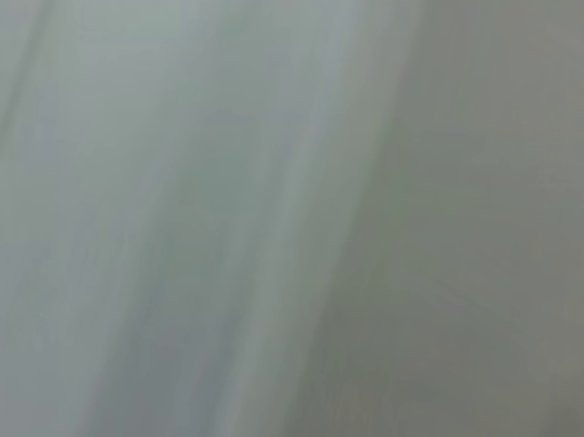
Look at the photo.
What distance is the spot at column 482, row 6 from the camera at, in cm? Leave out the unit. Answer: 172.8
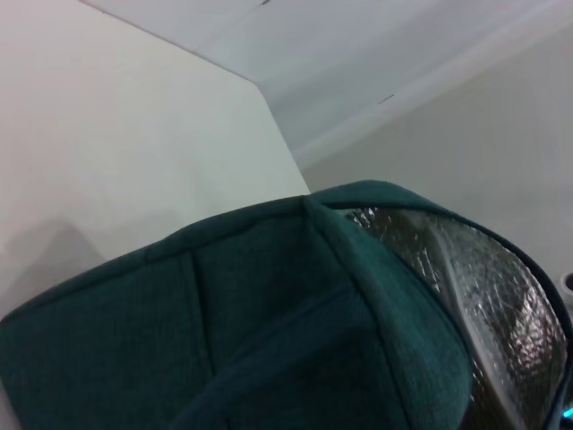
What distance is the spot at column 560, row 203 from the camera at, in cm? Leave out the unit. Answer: 144.5
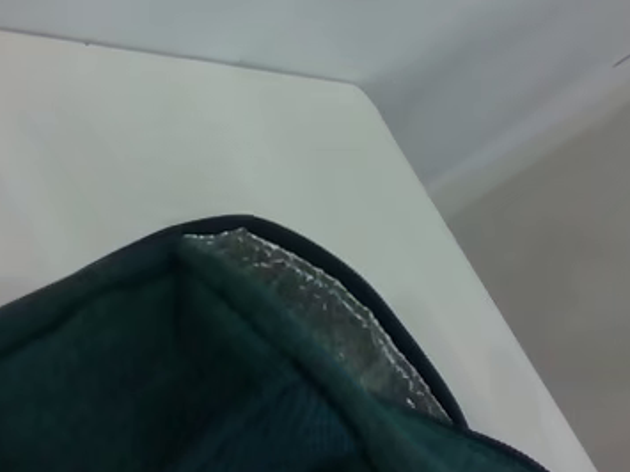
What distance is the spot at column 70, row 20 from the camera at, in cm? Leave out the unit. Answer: 57.2
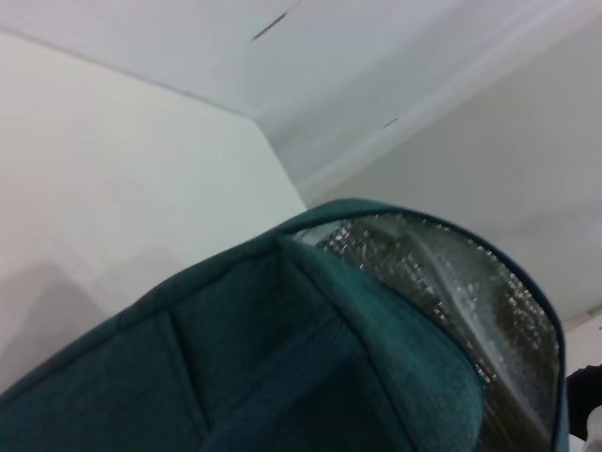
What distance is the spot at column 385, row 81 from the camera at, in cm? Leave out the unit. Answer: 100.1
